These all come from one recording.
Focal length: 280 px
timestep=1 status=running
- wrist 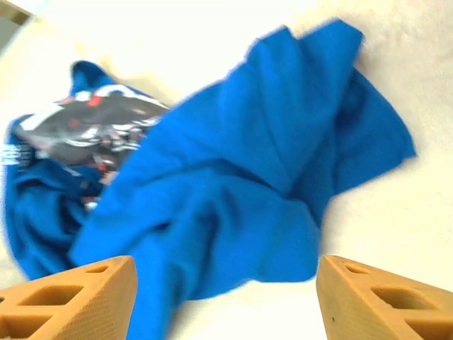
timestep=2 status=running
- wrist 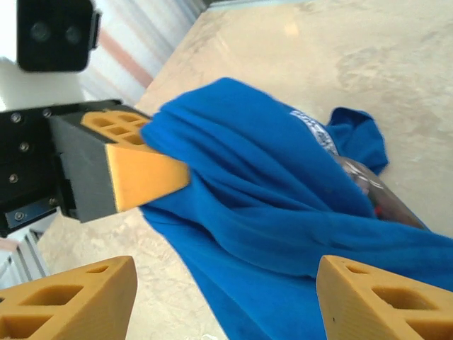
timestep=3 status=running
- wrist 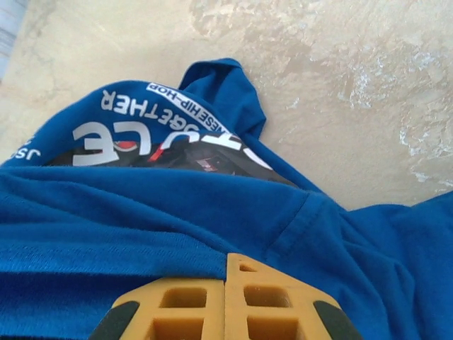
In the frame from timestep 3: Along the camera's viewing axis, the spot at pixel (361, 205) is 19.9cm out.
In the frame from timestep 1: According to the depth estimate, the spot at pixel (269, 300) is 19.3cm from the camera.
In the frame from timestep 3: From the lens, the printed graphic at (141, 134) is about 21.1cm away.
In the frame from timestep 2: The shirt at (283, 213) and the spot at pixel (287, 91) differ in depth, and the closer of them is the shirt at (283, 213).
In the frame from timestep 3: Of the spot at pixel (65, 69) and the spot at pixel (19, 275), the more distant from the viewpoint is the spot at pixel (65, 69).
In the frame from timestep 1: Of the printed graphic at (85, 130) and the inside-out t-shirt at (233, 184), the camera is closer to the inside-out t-shirt.
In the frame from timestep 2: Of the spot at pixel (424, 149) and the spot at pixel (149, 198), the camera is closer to the spot at pixel (149, 198).
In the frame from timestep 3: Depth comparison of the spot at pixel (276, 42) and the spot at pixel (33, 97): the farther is the spot at pixel (33, 97).
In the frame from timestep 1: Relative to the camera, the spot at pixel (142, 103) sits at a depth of 23.7cm.
